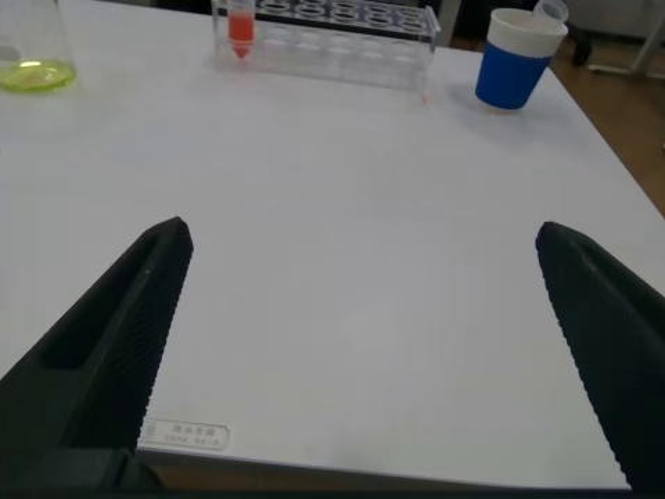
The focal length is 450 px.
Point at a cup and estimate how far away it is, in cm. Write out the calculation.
Location: (522, 39)
Opposite edges: (485, 49), (543, 70)
Size in pixels = sqrt((543 - 485)^2 + (70 - 49)^2) = 62 px
Physical size: about 6.5 cm
Distance from the camera = focal length * physical size / size in pixels = 450 * 6.5 / 62 = 47.2 cm
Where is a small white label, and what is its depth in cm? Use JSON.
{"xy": [165, 431], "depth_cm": 21.8}
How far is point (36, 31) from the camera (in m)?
0.396
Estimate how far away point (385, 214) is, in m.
0.357
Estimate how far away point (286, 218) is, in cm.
34.0
